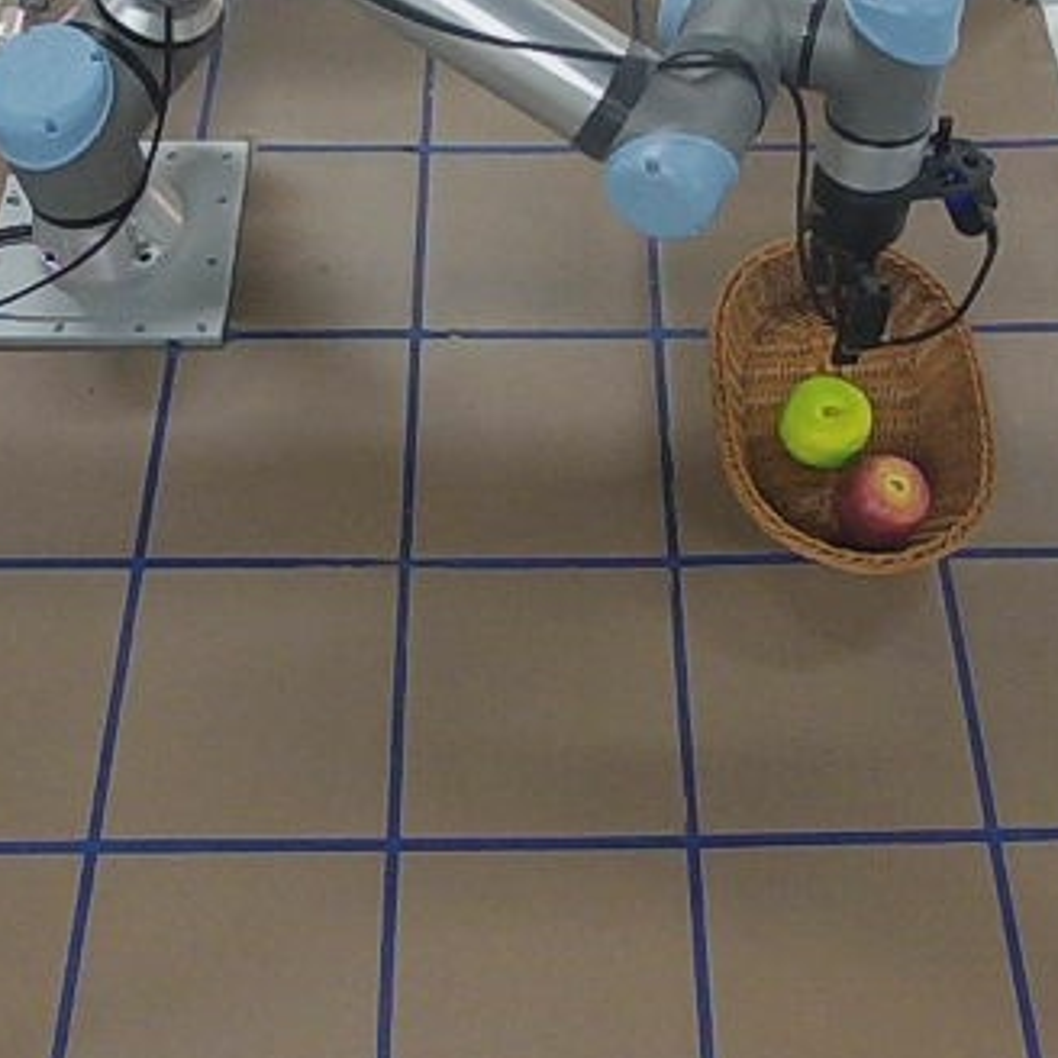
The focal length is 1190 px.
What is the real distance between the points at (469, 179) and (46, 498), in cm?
53.3
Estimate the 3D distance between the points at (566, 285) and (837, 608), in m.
0.415
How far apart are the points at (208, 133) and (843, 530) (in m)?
0.795
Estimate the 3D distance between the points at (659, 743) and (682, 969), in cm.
16.8
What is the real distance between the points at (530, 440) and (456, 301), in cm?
17.3
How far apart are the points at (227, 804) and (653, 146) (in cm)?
62.7
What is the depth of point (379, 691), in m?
1.007
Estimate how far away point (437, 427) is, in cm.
113.0
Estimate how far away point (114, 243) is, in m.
1.141
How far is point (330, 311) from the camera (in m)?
1.200
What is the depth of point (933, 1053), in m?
0.872
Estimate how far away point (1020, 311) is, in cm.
119.1
